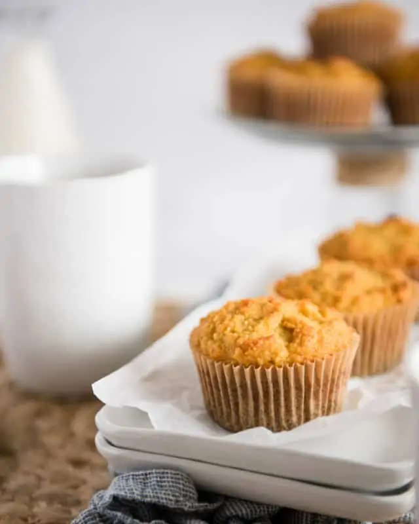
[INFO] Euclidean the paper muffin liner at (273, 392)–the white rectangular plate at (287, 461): 52 mm
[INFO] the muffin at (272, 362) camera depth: 564 mm
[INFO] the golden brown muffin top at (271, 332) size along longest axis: 71 mm
